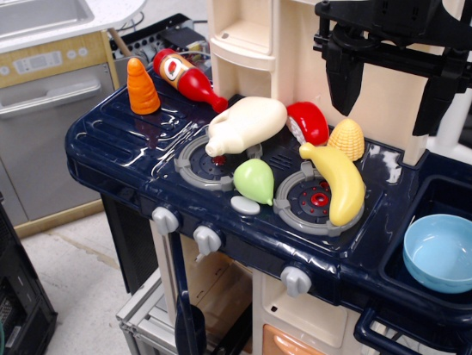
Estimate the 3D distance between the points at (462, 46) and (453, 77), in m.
0.017
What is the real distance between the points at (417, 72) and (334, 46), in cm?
5.2
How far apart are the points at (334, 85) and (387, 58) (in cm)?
3.8
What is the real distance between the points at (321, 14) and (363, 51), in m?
0.033
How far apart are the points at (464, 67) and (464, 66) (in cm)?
0.1
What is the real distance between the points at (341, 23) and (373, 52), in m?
0.027
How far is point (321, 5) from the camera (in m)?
0.308
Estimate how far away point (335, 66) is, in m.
0.318
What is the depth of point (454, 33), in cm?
28.8
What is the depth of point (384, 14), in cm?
28.3
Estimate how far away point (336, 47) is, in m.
0.309
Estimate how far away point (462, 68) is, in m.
0.291
